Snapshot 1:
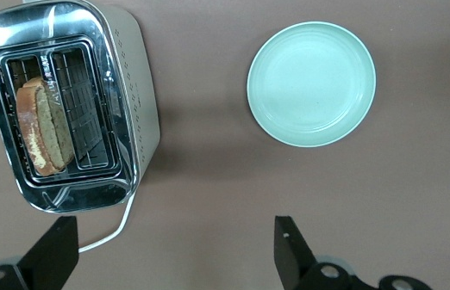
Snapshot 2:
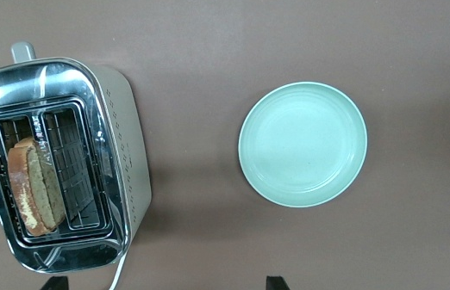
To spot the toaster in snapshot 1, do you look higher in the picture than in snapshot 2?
yes
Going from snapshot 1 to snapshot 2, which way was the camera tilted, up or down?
up
